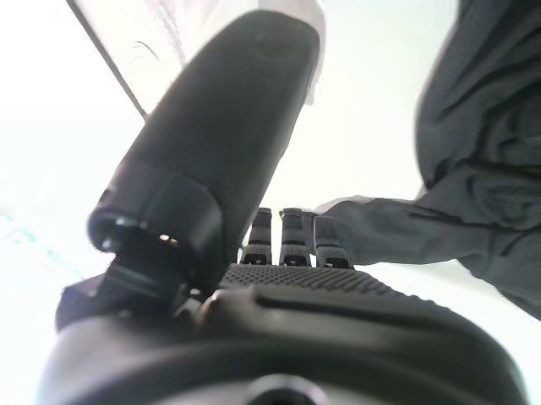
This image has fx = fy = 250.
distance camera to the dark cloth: 271 mm
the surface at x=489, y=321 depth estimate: 402 mm
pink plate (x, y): no pink plate in view
